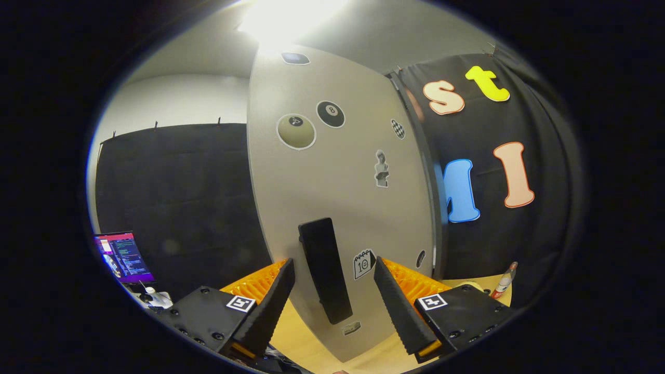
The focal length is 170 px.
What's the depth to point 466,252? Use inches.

Around 21.0 in

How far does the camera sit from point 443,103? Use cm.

Around 51.3 cm

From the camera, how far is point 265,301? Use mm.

Around 74 mm

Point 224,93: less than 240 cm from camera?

Yes

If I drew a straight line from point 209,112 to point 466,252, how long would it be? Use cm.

Around 188.3 cm

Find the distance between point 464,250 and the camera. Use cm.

Around 54.2 cm

